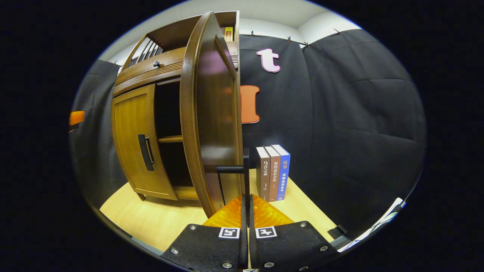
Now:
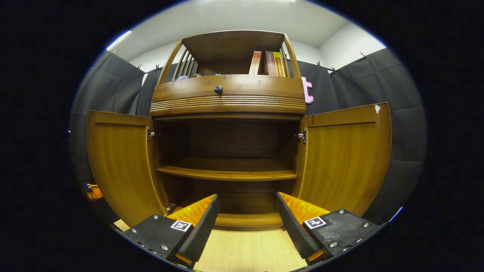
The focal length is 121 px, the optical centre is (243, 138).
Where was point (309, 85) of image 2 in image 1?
[275, 56]
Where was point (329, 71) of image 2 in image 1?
[302, 45]
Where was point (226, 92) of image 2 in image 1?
[164, 64]
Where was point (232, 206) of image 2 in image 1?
hidden
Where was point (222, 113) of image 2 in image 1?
[159, 82]
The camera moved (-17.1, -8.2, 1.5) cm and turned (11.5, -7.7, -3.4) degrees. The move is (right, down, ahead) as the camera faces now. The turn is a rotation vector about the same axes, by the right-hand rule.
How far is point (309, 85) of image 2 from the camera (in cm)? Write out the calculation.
Same point in image 1: (275, 56)
Lens distortion: too large to triangulate
Depth by eye ≈ 92.6 cm
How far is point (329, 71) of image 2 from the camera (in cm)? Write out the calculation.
Same point in image 1: (302, 45)
Lens distortion: too large to triangulate
Depth by eye ≈ 95.8 cm
